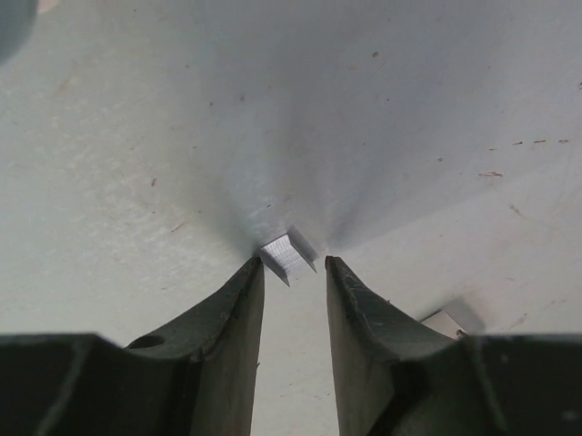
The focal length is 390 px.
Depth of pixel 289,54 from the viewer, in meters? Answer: 0.099
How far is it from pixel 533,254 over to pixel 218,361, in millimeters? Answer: 189
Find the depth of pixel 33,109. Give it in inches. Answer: 3.7
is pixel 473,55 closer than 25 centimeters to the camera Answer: Yes
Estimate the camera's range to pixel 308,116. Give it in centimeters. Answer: 11.3
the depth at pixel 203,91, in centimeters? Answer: 10.0
